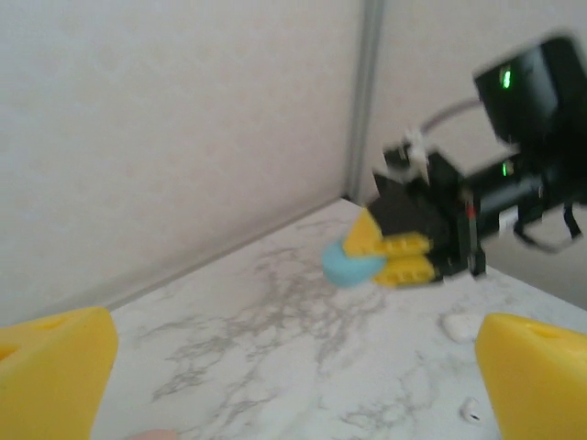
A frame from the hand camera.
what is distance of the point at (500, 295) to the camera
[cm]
57.3 centimetres
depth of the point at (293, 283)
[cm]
58.3 centimetres
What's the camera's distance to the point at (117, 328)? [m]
0.491 metres
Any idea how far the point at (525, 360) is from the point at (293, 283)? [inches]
20.4 inches
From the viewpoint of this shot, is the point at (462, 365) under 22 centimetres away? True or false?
false
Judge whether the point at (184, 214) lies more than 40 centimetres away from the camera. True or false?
true
